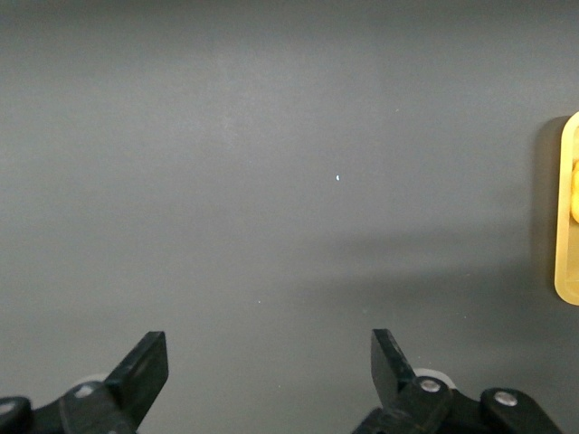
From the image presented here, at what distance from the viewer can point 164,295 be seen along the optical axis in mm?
544

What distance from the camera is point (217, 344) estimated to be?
0.55 m

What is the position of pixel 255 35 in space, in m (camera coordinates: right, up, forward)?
(-0.050, 0.250, 0.471)

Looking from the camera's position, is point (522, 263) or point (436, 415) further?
point (522, 263)

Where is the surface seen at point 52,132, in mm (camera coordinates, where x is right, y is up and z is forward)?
(-353, 130, 512)

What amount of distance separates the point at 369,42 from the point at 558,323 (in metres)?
0.48

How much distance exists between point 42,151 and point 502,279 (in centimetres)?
70.4

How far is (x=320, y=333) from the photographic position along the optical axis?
21.16 inches

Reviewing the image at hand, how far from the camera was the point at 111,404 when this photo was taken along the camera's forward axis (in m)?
0.10

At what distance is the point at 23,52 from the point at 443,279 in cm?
68.5

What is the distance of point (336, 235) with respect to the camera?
1.673 feet

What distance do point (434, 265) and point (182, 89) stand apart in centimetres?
43.8

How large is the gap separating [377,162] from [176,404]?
0.50 metres

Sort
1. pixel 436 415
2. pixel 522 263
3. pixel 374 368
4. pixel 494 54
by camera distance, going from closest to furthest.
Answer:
1. pixel 436 415
2. pixel 374 368
3. pixel 494 54
4. pixel 522 263

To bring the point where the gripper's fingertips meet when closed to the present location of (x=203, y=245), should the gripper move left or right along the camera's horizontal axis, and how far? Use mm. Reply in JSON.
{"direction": "left", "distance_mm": 123}

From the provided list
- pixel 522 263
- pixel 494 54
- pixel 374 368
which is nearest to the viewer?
pixel 374 368

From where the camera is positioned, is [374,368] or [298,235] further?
[298,235]

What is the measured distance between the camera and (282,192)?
50.4 cm

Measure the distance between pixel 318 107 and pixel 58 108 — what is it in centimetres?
37.7

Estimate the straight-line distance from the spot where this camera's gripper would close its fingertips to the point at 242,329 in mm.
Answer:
401

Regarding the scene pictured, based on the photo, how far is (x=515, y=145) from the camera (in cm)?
47.2

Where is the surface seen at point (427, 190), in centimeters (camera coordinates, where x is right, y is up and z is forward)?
(18.9, 4.3, 49.0)

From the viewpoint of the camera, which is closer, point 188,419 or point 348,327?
point 348,327

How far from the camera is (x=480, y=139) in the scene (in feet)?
1.55

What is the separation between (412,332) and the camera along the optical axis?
52.7 cm

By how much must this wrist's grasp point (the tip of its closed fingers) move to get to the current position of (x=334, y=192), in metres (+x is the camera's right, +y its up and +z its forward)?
(0.070, 0.103, 0.335)

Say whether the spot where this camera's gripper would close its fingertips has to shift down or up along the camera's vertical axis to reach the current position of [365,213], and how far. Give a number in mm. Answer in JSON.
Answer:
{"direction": "up", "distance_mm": 72}
